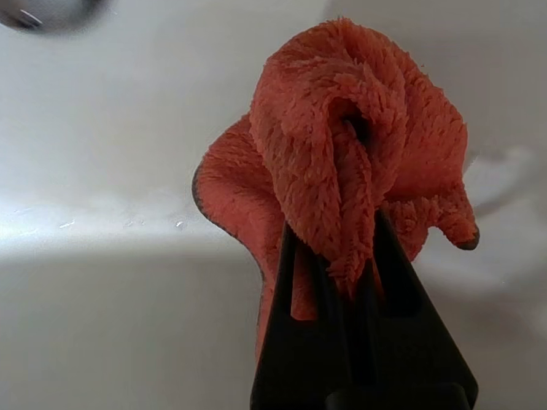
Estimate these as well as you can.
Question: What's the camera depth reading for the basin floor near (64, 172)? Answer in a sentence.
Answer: The depth of the basin floor near (64, 172) is 23.2 cm.

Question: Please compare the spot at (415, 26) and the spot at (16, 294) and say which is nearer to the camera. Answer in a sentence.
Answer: The spot at (415, 26) and the spot at (16, 294) differ in depth, and the closer of them is the spot at (415, 26).

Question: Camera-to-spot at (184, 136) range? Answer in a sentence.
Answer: The camera's distance to the spot at (184, 136) comes out to 20.6 cm.

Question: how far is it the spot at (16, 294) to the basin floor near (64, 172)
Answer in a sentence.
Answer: The Euclidean distance from the spot at (16, 294) to the basin floor near (64, 172) measures 9.7 cm.

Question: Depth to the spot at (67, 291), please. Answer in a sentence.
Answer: The camera's distance to the spot at (67, 291) comes out to 26.1 cm.

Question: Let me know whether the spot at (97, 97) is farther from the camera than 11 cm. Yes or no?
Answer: yes

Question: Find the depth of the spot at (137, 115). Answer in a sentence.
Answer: From where the picture was taken, the spot at (137, 115) is about 20.8 cm away.

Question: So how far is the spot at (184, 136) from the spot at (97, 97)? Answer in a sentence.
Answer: The distance of the spot at (184, 136) from the spot at (97, 97) is about 4.9 cm.

